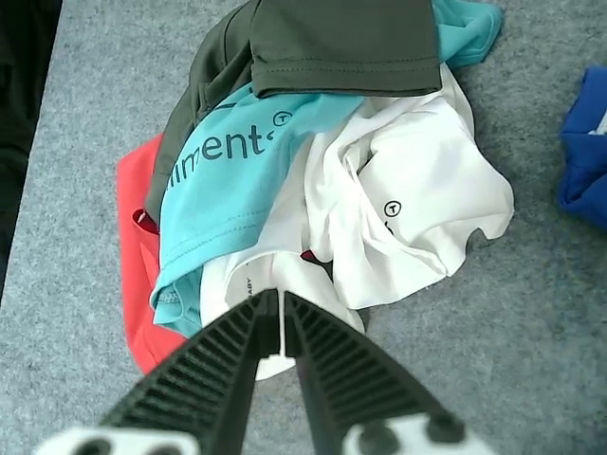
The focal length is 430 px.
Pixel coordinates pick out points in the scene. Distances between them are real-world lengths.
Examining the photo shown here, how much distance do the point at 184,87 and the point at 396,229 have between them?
226mm

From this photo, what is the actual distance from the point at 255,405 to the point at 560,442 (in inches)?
7.69

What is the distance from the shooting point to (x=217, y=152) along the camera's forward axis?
0.230 metres

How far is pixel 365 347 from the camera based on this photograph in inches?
3.86

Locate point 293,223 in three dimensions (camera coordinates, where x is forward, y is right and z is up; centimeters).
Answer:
(24.9, -0.5, 0.3)

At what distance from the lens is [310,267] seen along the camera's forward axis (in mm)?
273

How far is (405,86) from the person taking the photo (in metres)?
0.237

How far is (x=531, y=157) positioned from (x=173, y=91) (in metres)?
0.285

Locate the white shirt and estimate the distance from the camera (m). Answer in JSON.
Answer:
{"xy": [417, 199], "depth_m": 0.257}

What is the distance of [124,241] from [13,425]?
0.714 feet

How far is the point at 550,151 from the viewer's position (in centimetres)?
27.1

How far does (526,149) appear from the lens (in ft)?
0.904

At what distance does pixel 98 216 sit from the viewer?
38.2 cm

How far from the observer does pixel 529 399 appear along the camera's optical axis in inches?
10.13

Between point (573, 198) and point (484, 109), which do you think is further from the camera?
point (484, 109)

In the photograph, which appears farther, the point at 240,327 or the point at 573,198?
the point at 573,198

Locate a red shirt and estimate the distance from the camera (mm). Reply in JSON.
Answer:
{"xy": [143, 257], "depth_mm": 313}

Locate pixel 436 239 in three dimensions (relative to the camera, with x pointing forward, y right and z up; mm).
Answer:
(265, 84, -7)

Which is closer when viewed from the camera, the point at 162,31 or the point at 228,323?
the point at 228,323
